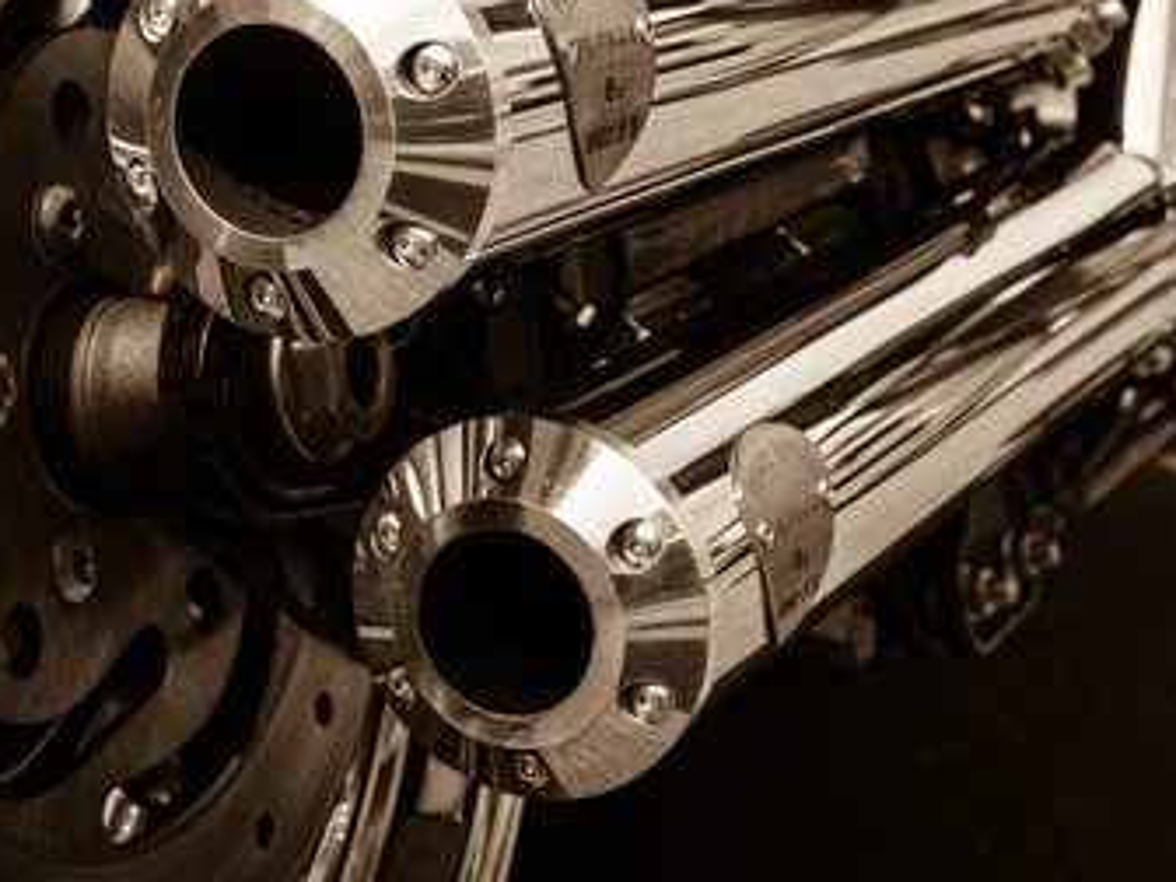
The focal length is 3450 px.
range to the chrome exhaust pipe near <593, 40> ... 847 mm
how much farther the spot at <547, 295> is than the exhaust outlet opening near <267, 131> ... 213 mm
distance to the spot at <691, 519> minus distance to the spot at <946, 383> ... -154 mm
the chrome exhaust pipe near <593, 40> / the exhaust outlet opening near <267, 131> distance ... 83 mm
